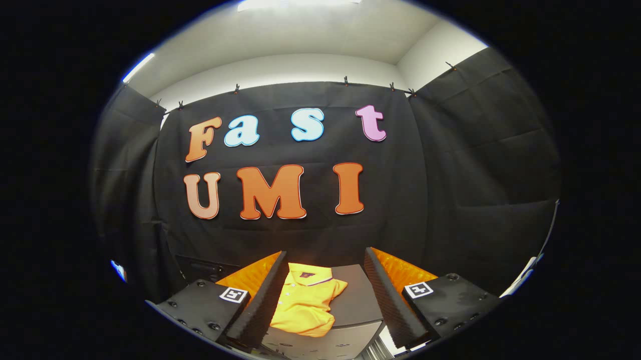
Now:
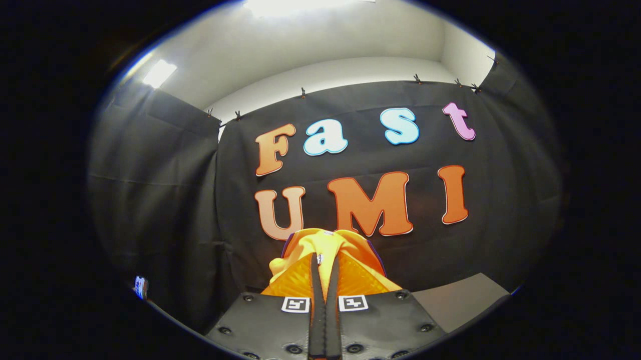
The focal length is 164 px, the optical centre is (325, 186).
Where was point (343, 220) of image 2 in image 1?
[248, 202]
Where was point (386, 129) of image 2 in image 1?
[294, 127]
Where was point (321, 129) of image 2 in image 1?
[241, 123]
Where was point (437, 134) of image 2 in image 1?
[342, 134]
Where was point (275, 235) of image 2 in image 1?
[199, 214]
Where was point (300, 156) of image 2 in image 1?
[221, 146]
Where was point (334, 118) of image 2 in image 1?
[254, 114]
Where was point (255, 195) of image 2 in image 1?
[183, 178]
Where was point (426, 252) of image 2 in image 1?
[320, 236]
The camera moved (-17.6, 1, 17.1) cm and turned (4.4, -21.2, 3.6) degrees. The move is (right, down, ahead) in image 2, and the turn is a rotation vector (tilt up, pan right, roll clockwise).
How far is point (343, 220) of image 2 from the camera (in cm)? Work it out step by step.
In image 1: (248, 202)
Lens distortion: too large to triangulate
Depth by eye ≈ 73.6 cm
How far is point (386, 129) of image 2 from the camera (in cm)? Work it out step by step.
In image 1: (294, 127)
Lens distortion: too large to triangulate
Depth by eye ≈ 75.7 cm
